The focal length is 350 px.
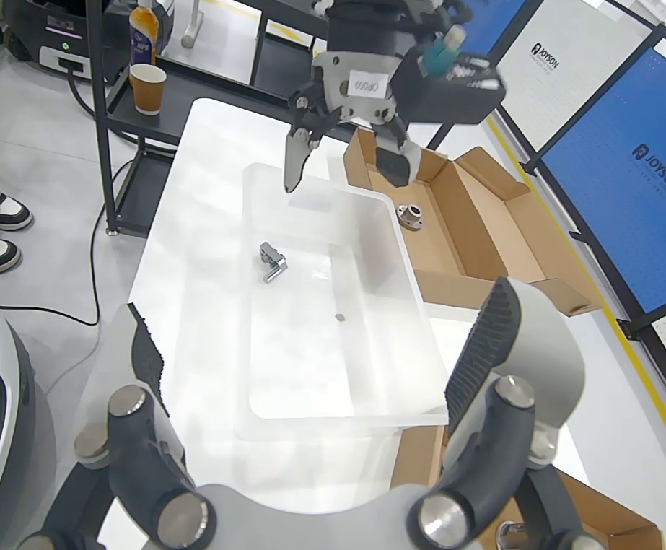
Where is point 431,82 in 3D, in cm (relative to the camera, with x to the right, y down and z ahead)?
(5.4, -10.6, 18.6)

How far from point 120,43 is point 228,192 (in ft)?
4.46

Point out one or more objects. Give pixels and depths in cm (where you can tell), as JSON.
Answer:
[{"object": "round metal flange", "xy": [410, 216], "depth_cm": 58.0}, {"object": "small metal bracket", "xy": [272, 260], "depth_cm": 41.5}, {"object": "black rack", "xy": [115, 103]}]

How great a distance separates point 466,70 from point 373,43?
0.09 meters

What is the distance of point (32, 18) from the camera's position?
4.043ft

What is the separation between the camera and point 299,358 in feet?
1.21

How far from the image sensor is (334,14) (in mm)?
240

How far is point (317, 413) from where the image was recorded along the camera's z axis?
343mm

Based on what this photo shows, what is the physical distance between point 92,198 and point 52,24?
0.78 meters

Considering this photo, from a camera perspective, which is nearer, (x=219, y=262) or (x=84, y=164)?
(x=219, y=262)

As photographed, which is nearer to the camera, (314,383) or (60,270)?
(314,383)

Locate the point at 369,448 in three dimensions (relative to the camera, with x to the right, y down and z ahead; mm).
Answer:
(34, 172, 347)

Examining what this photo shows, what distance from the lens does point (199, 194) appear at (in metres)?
0.44

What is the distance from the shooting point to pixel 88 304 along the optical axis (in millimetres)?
1042

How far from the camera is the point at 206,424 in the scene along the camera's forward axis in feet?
0.99

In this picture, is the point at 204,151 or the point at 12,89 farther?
the point at 12,89

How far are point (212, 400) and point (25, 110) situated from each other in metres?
1.67

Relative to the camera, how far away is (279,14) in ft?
2.00
